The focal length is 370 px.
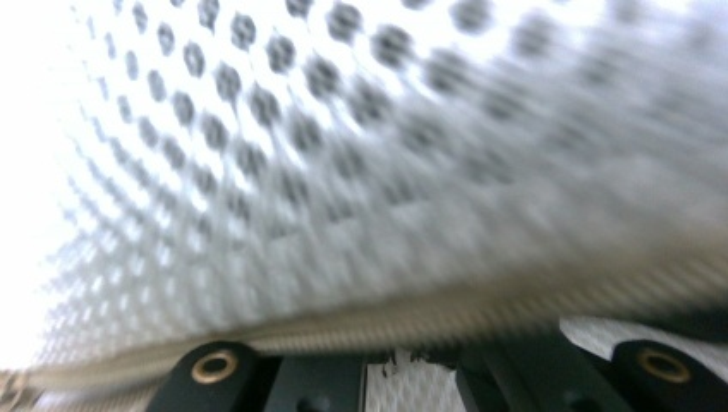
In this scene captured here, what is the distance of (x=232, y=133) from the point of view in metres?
0.070

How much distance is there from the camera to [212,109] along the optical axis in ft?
0.234

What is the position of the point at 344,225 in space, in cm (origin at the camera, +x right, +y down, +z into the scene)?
(-0.4, 0.3, 6.7)

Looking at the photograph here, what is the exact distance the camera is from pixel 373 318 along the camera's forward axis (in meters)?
0.070

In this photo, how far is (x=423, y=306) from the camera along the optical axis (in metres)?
0.068

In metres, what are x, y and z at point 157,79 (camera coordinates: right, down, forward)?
(-0.041, -0.025, 0.074)

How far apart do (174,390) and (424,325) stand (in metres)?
0.043

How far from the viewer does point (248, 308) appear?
0.076 metres

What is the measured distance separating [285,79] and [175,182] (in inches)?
1.25

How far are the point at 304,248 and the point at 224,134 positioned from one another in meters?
0.027

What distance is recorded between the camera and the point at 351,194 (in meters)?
0.066

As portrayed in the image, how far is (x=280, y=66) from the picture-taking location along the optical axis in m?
0.067

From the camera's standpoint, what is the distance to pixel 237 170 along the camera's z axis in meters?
0.071

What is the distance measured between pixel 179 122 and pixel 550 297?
0.077 m

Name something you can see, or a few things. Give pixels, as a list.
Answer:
- mesh bag (387, 172)
